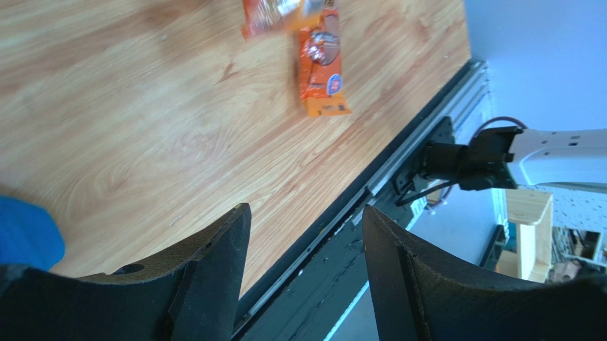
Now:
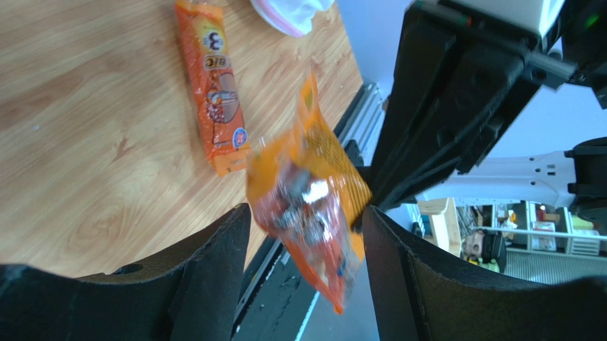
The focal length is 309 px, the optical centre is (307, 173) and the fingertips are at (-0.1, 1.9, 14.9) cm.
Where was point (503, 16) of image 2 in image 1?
out of view
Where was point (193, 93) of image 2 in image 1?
[298, 30]
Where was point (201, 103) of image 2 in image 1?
[303, 41]
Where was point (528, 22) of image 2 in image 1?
out of view
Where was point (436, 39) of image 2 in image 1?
out of view
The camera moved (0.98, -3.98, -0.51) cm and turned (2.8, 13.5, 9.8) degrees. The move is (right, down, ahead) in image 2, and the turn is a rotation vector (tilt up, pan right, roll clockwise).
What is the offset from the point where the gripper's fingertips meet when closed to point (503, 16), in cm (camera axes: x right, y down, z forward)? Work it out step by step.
In image 1: out of view, so can't triangulate
Estimated depth ≈ 13.4 cm
Right of the camera = (x - centre x) × depth / focal length = (503 - 307) × 13.4 / 309 = 8.5 cm
Down from the camera = (y - centre y) × depth / focal length = (16 - 173) × 13.4 / 309 = -6.8 cm
Offset = (right, down, depth) - fingertips = (8.5, -6.8, 13.4) - (-0.1, 1.9, 14.9) = (8.6, -8.7, -1.5) cm
If I closed now, would that point be between the fingertips? no
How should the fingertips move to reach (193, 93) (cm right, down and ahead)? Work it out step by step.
In image 1: (298, 30)
Lens distortion: small
With the camera's turn undone = (298, 30) rotated by (-2.8, -13.5, -9.8) degrees = (201, 52)
Shift in y = 52 - 93 = -41 px
Pixels from centre = 52 - 173 = -121 px
Depth = (focal length × move down - pixels from centre × move ahead) / shift = (309 × (-3.98) - (-121) × (-0.51)) / (-41) = (-1229.82 - 61.71) / (-41) = -1291.53 / (-41) = 31.5 cm
Right of the camera = (x - centre x) × depth / focal length = (193 - 307) × 31.5 / 309 = -11.6 cm
Down from the camera = (y - centre y) × depth / focal length = (93 - 173) × 31.5 / 309 = -8.2 cm
Offset = (right, down, depth) - fingertips = (-11.6, -8.2, 31.5) - (-0.1, 1.9, 14.9) = (-11.5, -10.1, 16.6) cm
If I closed now, would that point be between the fingertips? no
